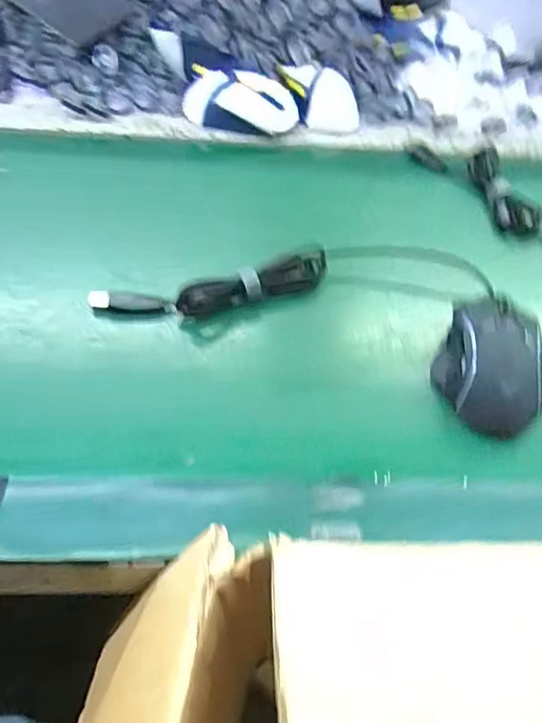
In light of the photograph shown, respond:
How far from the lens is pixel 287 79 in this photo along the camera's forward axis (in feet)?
2.07

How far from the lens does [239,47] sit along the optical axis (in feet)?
2.10

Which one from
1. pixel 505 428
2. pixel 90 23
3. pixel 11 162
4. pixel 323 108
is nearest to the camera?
pixel 505 428

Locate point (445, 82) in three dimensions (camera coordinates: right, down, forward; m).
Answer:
(0.209, -0.318, 0.682)

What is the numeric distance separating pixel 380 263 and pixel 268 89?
0.26 m

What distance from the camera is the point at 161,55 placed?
62.7 cm

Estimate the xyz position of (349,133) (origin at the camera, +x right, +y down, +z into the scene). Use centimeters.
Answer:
(8.7, -23.4, 61.4)

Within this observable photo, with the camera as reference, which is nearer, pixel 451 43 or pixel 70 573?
pixel 70 573

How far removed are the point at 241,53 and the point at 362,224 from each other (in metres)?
0.24

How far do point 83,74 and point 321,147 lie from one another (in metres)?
0.27

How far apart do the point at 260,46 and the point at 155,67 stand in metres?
0.11

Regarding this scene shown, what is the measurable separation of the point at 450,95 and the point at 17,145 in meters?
0.47

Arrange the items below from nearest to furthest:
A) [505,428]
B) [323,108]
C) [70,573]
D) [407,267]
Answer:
1. [70,573]
2. [505,428]
3. [407,267]
4. [323,108]

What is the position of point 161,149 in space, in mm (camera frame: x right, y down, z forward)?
(-105, -201, 584)

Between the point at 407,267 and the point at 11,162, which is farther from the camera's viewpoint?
the point at 11,162

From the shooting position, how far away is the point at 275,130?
595 mm

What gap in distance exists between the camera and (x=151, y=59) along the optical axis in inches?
24.91

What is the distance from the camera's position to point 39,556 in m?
0.28

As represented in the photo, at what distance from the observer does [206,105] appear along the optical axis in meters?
0.60

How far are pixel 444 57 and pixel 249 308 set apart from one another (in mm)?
487

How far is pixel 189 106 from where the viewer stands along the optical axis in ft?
2.04

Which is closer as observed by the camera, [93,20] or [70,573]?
[70,573]

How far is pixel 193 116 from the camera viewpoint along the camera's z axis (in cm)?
61.6
